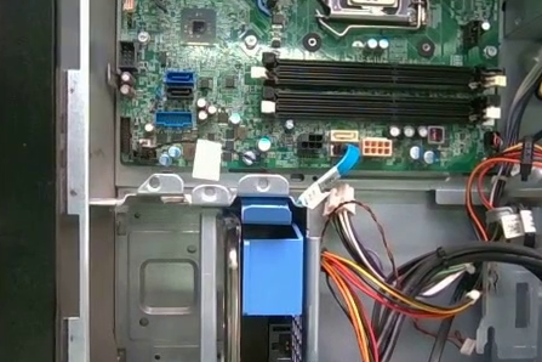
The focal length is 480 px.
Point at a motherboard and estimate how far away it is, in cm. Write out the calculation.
Pixel: (289, 37)
Edge pixels: (119, 41), (498, 41)
Size in the image = 498 − 119 = 379 px
Actual size ≈ 24.9 cm
Distance = focal length × actual size / size in the image = 480 × 24.9 / 379 = 31.5 cm
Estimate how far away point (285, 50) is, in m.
0.307
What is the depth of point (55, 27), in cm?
14.4
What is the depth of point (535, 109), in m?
0.333
